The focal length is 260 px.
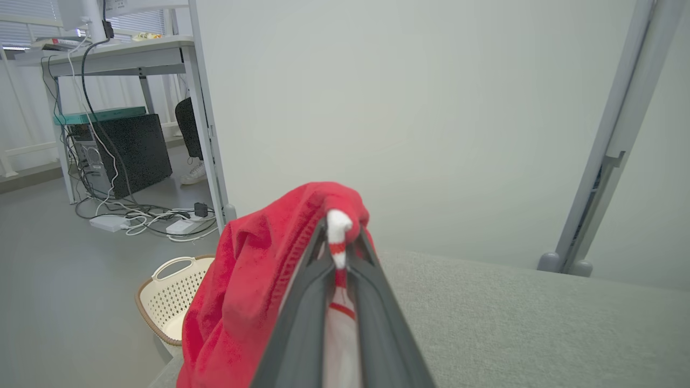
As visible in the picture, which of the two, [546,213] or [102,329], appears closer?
[546,213]

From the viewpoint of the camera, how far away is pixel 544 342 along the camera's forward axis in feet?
0.846

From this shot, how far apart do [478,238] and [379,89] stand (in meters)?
0.457

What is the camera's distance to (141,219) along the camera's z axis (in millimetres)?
1317

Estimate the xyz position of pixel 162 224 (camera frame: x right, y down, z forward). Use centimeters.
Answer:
(-90.2, 9.4, 127.5)

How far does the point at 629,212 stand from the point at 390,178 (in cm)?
53.1

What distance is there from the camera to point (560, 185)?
58.6 centimetres

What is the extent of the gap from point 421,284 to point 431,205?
0.379m

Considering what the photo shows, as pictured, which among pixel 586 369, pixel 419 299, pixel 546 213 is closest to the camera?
pixel 586 369

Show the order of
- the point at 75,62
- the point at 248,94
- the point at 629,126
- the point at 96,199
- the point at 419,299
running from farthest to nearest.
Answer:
1. the point at 96,199
2. the point at 75,62
3. the point at 248,94
4. the point at 629,126
5. the point at 419,299

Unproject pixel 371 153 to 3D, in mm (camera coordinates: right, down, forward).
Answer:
(66, -135, 686)

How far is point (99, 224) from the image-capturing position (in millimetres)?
1244

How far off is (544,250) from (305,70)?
2.458 feet

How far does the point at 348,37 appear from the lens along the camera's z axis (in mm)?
596

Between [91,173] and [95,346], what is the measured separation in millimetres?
1120

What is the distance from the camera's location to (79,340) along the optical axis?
684 mm

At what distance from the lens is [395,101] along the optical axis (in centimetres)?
62.1

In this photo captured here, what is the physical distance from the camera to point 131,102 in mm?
2043

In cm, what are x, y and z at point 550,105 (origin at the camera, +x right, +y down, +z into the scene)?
(42.2, -20.6, 53.5)

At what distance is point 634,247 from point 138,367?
1206 mm

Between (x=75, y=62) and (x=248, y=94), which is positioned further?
(x=75, y=62)

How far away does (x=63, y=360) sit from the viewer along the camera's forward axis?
2.058ft

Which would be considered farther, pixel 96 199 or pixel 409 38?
pixel 96 199
